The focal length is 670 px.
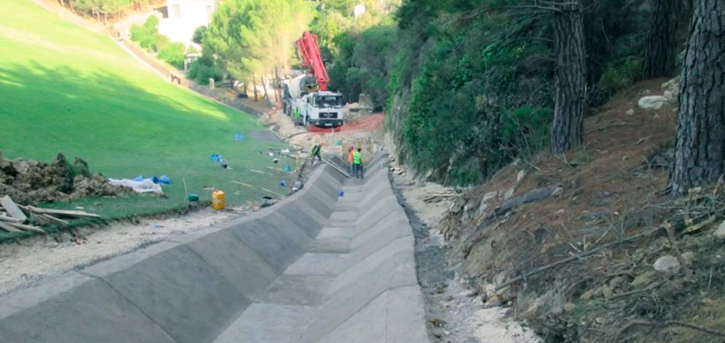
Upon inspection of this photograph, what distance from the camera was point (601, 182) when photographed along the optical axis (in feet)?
32.7

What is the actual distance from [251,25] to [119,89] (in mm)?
18141

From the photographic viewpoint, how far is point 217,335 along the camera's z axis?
10.4 metres

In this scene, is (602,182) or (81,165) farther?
(81,165)

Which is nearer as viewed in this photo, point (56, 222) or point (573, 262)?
point (573, 262)

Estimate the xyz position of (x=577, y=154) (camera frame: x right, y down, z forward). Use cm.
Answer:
(387, -31, 1212)

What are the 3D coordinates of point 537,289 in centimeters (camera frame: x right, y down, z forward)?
(204, 138, 784)

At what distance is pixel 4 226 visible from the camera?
1175 centimetres

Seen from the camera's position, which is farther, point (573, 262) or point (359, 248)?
point (359, 248)

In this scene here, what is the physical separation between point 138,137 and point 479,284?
2810 centimetres

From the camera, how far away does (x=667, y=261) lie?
6.53m

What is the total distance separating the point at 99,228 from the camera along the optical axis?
1344cm

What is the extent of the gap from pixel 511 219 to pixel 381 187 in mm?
13946

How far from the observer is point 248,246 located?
14249 mm

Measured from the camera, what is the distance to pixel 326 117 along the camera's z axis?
45.2 meters

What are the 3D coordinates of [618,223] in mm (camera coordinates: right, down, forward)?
(3071, 627, 8075)

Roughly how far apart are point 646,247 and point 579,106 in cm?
595

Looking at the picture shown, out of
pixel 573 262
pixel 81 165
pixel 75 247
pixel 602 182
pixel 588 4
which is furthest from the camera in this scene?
pixel 81 165

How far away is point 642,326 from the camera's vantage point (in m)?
5.74

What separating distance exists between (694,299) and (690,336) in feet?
1.99

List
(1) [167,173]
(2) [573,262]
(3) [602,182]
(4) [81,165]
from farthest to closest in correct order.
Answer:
(1) [167,173] → (4) [81,165] → (3) [602,182] → (2) [573,262]

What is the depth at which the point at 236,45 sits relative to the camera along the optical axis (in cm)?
6796

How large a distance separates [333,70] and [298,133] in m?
15.6
